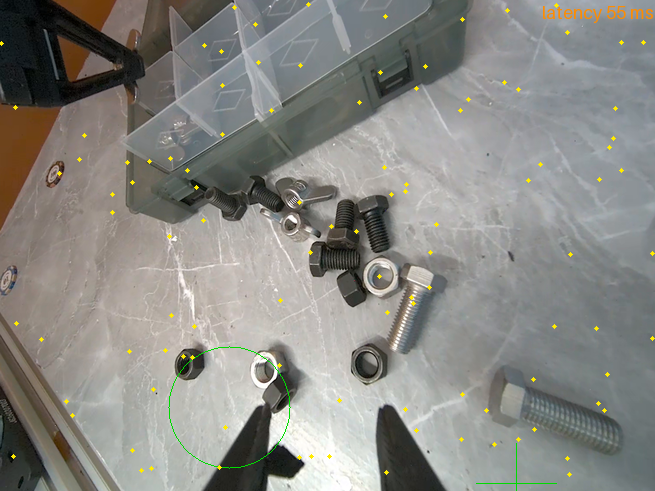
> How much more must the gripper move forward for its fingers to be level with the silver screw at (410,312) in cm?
7.8 centimeters
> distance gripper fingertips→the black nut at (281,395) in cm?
10.6 centimeters
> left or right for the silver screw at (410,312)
Right
